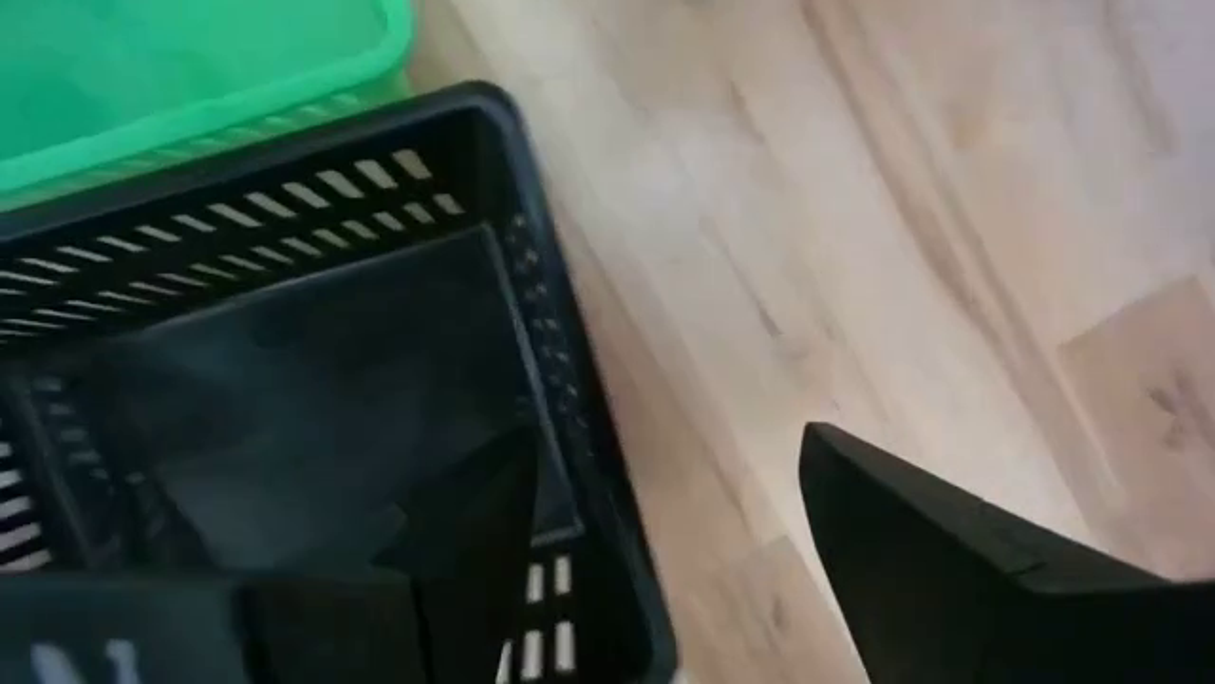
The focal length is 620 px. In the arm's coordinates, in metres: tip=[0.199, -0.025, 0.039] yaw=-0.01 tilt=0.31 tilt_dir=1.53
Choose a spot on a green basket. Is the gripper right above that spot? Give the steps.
Green basket: pixel (149, 82)
Where the gripper would land: (648, 404)
Offset right in the picture ≈ -0.128 m
Offset up in the picture ≈ 0.084 m
Picture right, in the arm's axes = (cos(yaw), sin(yaw)) = (cos(-0.01), sin(-0.01)) = (1.000, -0.010)
Picture up, in the arm's axes = (-sin(yaw), cos(yaw)) = (0.010, 1.000)
Move = offset right × picture right + offset up × picture up = -0.128 × (1.000, -0.010) + 0.084 × (0.010, 1.000) = (-0.127, 0.085) m
New position = tip + move = (0.199, -0.025) + (-0.127, 0.085) = (0.072, 0.060) m
Distance to move = √((-0.127)² + 0.085²) = 0.153 m
Lined up (within 0.02 m)? 0.153 ≥ 0.02, so no
